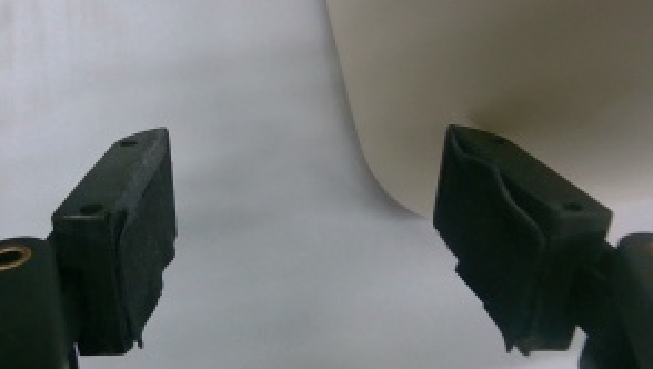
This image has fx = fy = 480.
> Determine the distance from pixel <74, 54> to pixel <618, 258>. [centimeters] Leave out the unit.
17.7
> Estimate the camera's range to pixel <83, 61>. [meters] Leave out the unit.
0.171
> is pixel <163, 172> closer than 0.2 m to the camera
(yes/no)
yes
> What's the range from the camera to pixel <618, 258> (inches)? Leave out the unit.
3.0
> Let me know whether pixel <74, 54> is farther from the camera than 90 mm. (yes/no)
yes
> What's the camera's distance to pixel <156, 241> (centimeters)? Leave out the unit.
9.0
